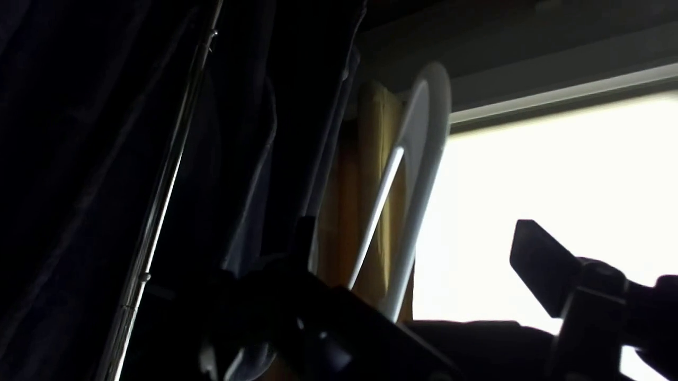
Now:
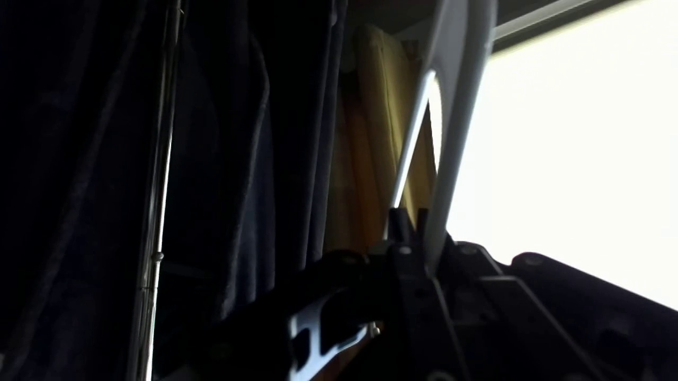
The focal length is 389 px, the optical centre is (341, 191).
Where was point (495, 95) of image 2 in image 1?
[482, 166]
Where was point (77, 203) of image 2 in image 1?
[80, 214]
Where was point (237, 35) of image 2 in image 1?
[255, 76]
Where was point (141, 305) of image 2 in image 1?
[120, 322]
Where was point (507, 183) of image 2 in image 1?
[482, 251]
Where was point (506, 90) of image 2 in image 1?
[492, 163]
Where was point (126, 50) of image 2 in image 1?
[153, 77]
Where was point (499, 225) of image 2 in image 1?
[469, 289]
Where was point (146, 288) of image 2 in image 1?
[127, 306]
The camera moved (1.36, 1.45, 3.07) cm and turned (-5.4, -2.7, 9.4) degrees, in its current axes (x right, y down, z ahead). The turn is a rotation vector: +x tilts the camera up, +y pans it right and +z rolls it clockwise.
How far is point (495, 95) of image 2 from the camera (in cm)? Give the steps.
In image 1: (482, 166)
Lens distortion: small
With the camera's turn undone = (482, 166) rotated by (5.4, 2.7, -9.4) degrees = (496, 103)
Parallax in y = 103 - 95 = 8 px, too small to triangulate
Estimated depth ≈ 110.2 cm
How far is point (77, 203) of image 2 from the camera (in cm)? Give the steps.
In image 1: (80, 214)
Lens distortion: small
With the camera's turn undone = (80, 214) rotated by (5.4, 2.7, -9.4) degrees = (111, 217)
Parallax in x = 111 - 77 = 34 px
Pixels from centre = 111 - 341 = -230 px
Depth = (focal length · move right - pixels from centre · move ahead) / parallax = (389 · 1.36 - (-230) · 3.07) / 34 = (529.04 - (-706.1)) / 34 = 1235.14 / 34 = 36.3 cm
